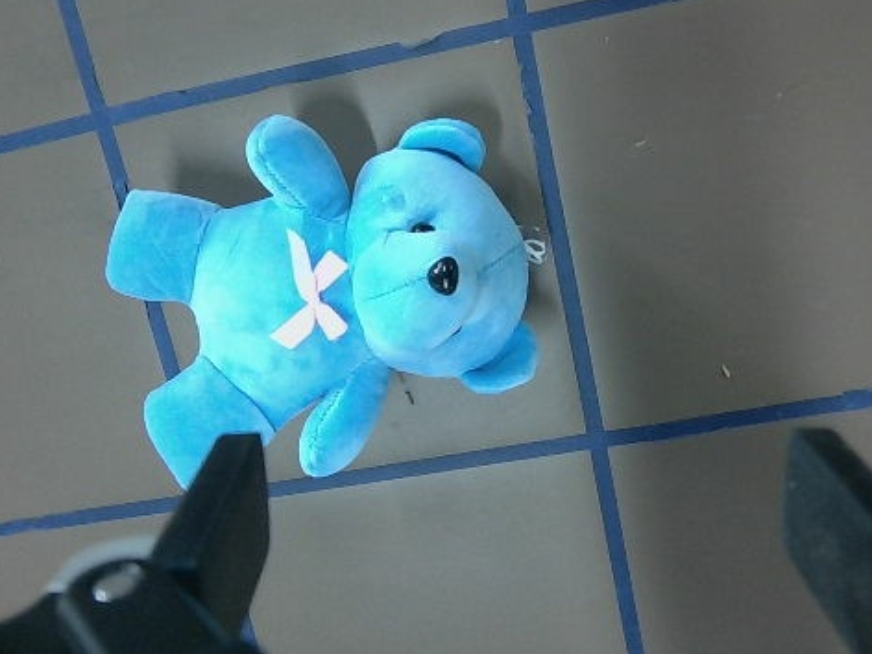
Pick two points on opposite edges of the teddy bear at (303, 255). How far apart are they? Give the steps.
Physical size ≈ 16.1 cm
Edge pixels: (253, 128), (372, 428)
Size in the image = √((372 - 253)² + (428 - 128)²) = 323 px
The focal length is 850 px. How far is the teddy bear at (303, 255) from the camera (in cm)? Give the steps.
Distance = focal length · physical size / size in the image = 850 · 16.1 / 323 = 42.4 cm
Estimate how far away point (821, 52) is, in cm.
43.6
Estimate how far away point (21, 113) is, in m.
0.483
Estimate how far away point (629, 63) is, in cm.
44.5
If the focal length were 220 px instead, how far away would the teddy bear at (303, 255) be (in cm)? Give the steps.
Distance = focal length · physical size / size in the image = 220 · 16.1 / 323 = 11.0 cm
